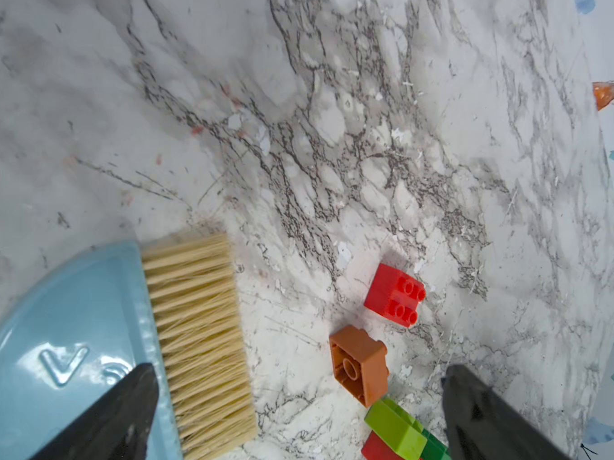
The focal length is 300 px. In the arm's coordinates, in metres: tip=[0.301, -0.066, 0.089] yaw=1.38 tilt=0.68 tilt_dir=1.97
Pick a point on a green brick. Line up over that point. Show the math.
Green brick: pixel (389, 420)
Where the gripper would land: (221, 299)
Gap right in the picture ≈ 0.117 m
Gap up in the picture ≈ -0.108 m
Picture right, in the arm's axes = (cos(yaw), sin(yaw)) = (cos(1.38), sin(1.38)) = (0.190, 0.982)
Picture up, in the arm's axes = (-sin(yaw), cos(yaw)) = (-0.982, 0.190)
Move = gap right × picture right + gap up × picture up = 0.117 × (0.190, 0.982) + (-0.108) × (-0.982, 0.190) = (0.128, 0.094) m
New position = tip + move = (0.301, -0.066) + (0.128, 0.094) = (0.429, 0.028) m
Length of the move = √(0.128² + 0.094²) = 0.159 m
Lined up before the move (within 0.02 m)? 0.159 ≥ 0.02, so no
